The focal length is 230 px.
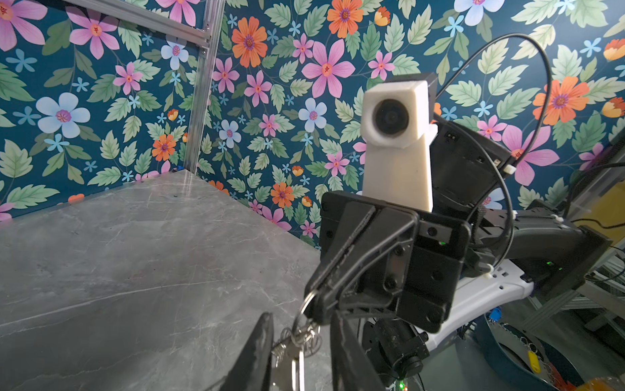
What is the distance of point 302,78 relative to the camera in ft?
2.101

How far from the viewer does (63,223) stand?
0.448 metres

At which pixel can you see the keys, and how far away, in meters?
(297, 371), 0.100 meters

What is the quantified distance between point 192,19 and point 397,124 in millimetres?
737

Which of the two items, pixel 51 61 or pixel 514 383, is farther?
pixel 514 383

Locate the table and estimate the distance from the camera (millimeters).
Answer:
(98, 271), 403 millimeters

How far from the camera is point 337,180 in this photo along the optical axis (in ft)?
2.317

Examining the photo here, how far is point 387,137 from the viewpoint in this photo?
13.8 centimetres

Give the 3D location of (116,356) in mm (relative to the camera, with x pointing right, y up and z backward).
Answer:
(-293, -225, -322)

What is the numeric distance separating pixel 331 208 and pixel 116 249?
0.514 m

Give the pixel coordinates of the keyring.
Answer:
(304, 304)

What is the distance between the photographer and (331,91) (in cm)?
62.9

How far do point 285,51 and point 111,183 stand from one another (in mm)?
586

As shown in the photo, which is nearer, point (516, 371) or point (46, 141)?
point (46, 141)

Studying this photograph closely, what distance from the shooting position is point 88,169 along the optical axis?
523mm

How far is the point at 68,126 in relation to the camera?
0.457 metres

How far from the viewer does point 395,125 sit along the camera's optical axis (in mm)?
135

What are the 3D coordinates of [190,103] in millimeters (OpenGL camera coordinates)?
(-405, 284, -726)

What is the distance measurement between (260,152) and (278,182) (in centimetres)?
11.2
